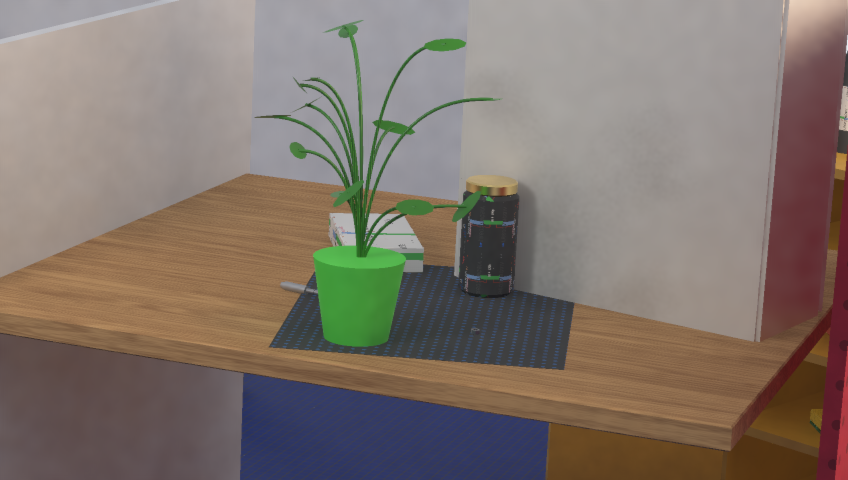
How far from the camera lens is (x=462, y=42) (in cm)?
267.8

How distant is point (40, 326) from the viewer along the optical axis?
282.0cm

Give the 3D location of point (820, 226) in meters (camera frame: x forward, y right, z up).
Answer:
(2.961, 0.506, 0.017)

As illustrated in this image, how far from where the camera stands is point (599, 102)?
2.934 metres

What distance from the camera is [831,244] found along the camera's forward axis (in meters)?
3.975

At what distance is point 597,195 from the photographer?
295.9 centimetres

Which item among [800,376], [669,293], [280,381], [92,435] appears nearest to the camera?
[669,293]

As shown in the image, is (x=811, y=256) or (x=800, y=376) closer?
(x=811, y=256)

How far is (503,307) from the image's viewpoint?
2966 millimetres

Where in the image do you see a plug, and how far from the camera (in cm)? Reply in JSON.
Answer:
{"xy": [298, 288], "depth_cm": 297.7}

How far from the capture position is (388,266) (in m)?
2.738

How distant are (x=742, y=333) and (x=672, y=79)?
0.327 metres

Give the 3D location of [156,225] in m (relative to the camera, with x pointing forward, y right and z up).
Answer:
(3.305, -0.381, 0.021)

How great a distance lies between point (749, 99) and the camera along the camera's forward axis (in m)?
2.815

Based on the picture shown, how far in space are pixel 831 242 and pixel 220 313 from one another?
1471mm

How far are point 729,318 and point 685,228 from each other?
125mm

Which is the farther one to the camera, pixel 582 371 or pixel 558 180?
pixel 558 180

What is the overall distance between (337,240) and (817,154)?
680mm
